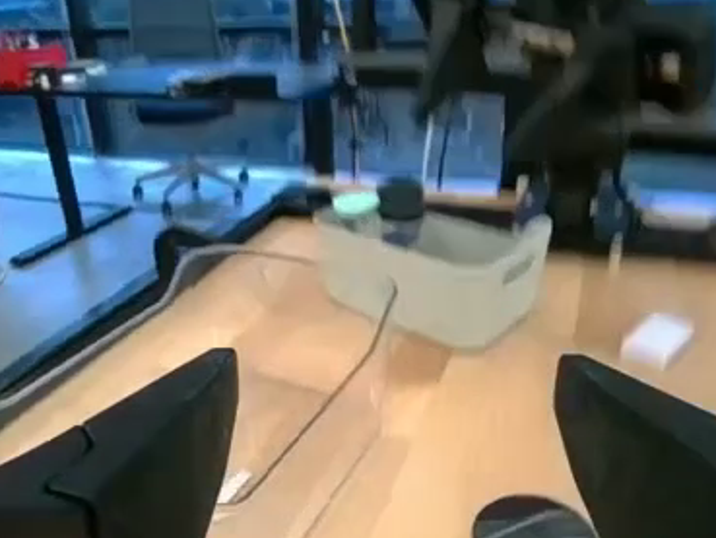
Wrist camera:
- depth reading for point (455, 232): 0.65m.
- depth order point (249, 92) vs point (2, 410) - farther: Point (249, 92).
- point (43, 336) camera distance: 2.25m.
- d(point (43, 336), point (198, 335)): 1.97m.
- depth margin point (53, 195) over point (198, 335): 3.00m.
